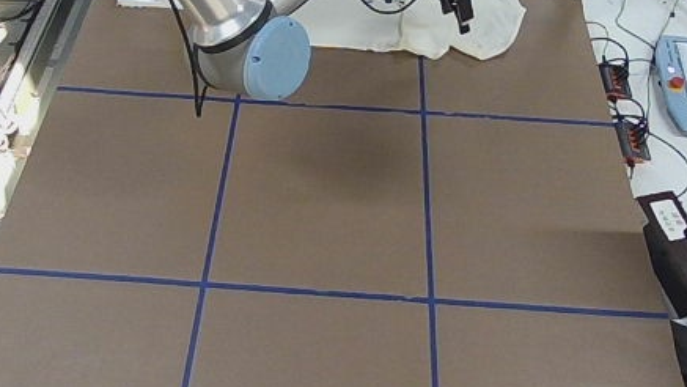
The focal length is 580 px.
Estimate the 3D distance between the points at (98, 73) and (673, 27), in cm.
144.6
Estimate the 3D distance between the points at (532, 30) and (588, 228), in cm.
50.5
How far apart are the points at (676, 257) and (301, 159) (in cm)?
73.1
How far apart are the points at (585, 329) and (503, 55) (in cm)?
61.0
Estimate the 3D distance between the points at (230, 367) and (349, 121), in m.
0.530
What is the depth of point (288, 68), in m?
0.799
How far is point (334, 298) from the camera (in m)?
1.006
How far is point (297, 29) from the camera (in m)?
0.793
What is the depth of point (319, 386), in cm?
92.8
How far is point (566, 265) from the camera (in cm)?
104.1
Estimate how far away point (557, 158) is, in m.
1.174
